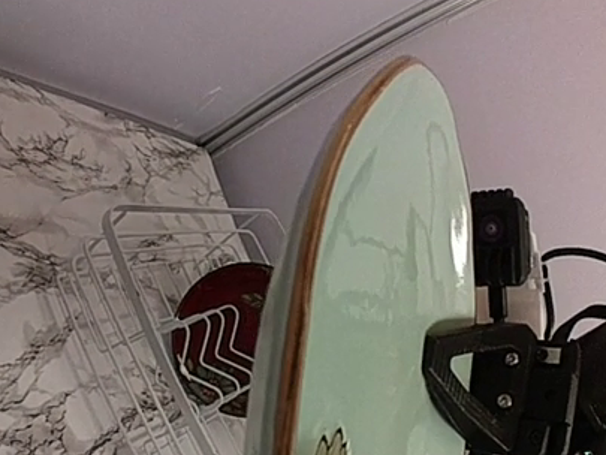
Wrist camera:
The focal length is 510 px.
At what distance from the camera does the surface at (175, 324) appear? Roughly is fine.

approximately 50 cm

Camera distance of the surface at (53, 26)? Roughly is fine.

approximately 48 cm

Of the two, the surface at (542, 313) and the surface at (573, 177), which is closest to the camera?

the surface at (542, 313)

